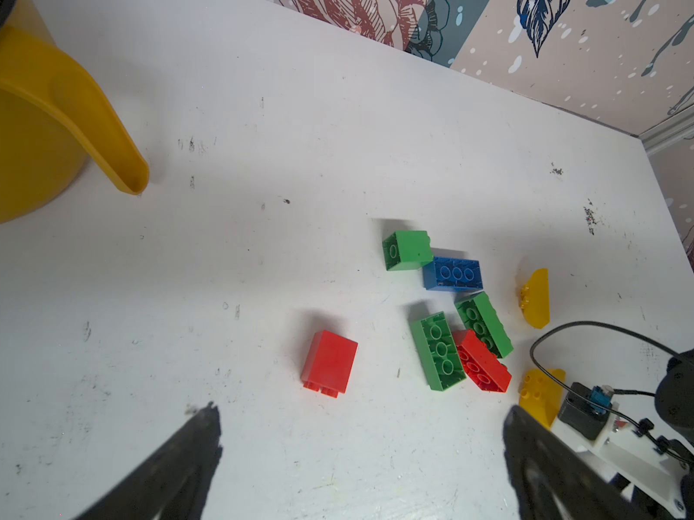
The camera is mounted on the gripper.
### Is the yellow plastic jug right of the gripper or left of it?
My answer: left.

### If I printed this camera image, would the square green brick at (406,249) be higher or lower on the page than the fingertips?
The square green brick at (406,249) is higher in the camera image.

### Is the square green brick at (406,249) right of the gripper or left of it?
My answer: right.

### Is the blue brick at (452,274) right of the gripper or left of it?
My answer: right.

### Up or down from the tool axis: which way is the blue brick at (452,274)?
For pointing at the blue brick at (452,274), the required vertical shift in the end effector's frame is down.

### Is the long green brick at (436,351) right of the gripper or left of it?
My answer: right.

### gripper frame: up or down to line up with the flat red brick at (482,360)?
To aim directly at the flat red brick at (482,360), the end effector must shift, in its own frame, down.

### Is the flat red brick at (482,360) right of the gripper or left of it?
My answer: right.

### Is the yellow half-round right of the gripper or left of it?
My answer: right.

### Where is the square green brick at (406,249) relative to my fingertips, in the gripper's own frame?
It's 4.6 cm to the right, 4.0 cm down and 20.0 cm forward in the gripper's frame.

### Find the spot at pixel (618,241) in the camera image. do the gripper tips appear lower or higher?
The gripper tips are lower in the camera image.

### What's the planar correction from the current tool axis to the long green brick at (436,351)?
The in-plane displacement from the gripper axis to the long green brick at (436,351) amounts to 7.4 cm to the right and 11.8 cm down.

